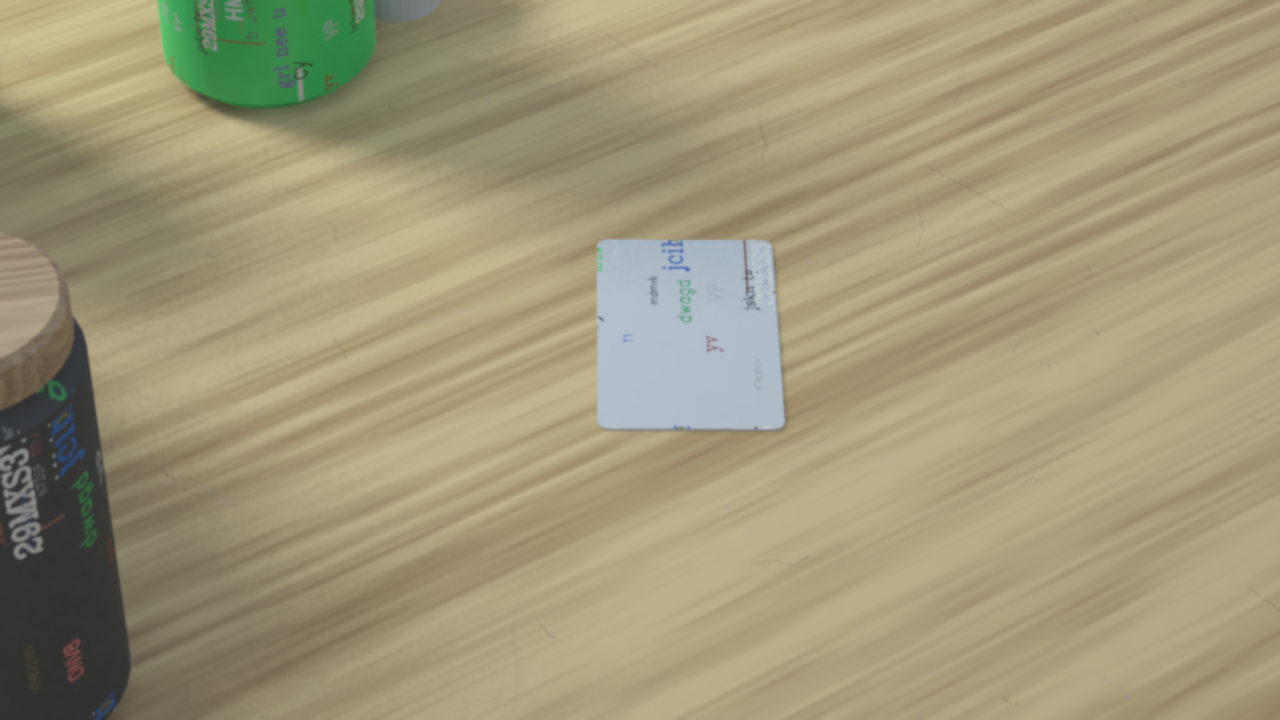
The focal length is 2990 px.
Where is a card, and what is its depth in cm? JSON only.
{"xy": [687, 336], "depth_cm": 89.1}
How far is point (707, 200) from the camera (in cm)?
94.1
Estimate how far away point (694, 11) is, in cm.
101.9
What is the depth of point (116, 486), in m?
0.840
